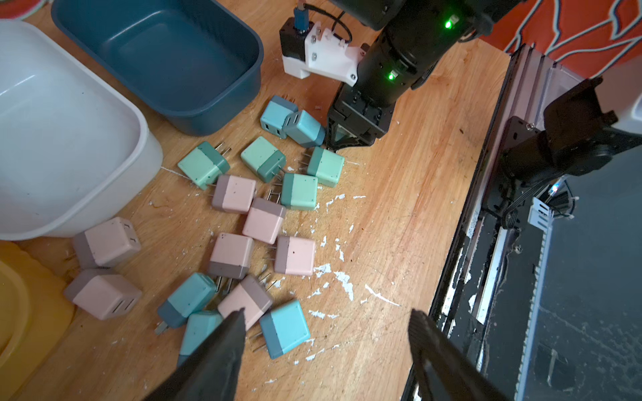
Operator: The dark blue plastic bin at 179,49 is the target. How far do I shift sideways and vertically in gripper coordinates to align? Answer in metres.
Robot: Move 0.227 m left and 0.119 m up.
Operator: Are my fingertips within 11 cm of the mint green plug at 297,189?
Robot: no
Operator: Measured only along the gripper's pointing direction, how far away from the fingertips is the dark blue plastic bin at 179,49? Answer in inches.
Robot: It's 13.7 in.
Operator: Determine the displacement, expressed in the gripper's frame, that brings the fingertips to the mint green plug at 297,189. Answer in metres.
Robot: Shift 0.034 m left, 0.038 m down and 0.198 m forward.
